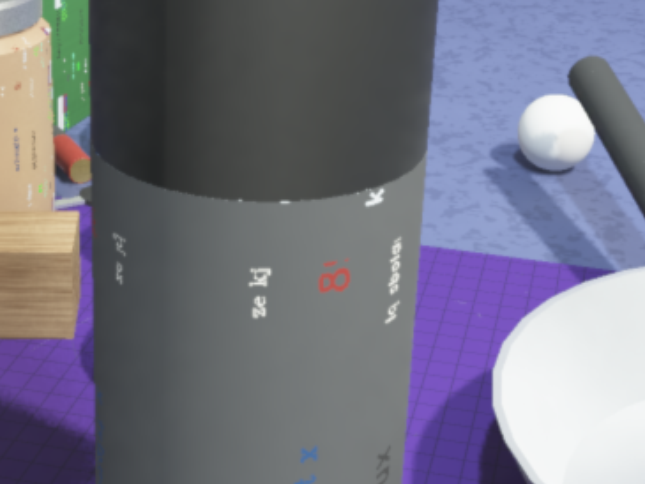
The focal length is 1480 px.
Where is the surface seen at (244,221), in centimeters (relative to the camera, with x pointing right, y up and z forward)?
(-1.8, 0.5, 35.0)

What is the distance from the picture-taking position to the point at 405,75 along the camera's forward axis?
1.158 ft

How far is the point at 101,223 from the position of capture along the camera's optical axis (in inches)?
14.79

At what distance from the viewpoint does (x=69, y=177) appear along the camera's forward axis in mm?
742

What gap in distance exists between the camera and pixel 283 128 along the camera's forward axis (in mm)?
341

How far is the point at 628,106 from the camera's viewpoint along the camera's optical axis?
68.4 centimetres

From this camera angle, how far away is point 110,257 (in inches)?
14.75

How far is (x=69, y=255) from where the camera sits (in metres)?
0.583

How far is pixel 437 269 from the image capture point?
67.3 cm

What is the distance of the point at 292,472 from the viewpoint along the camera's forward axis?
1.253ft
